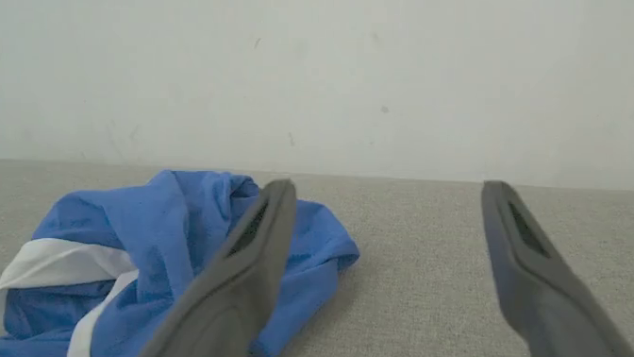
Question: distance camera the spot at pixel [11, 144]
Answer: 30.4 in

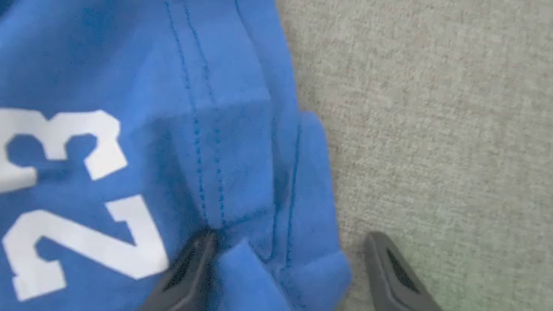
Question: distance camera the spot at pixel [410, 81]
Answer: 4.7 in

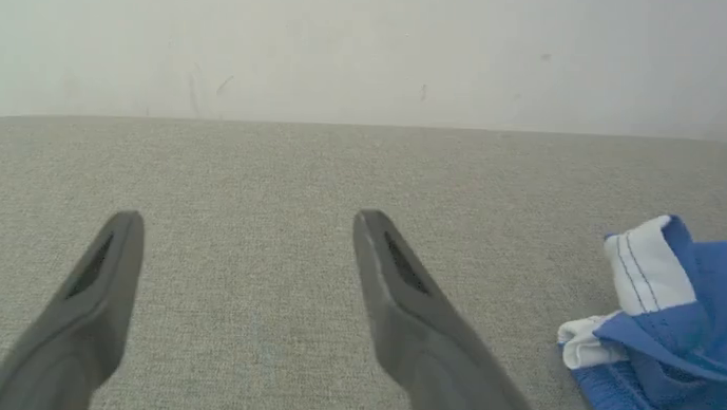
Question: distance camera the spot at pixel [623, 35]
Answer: 23.9 in

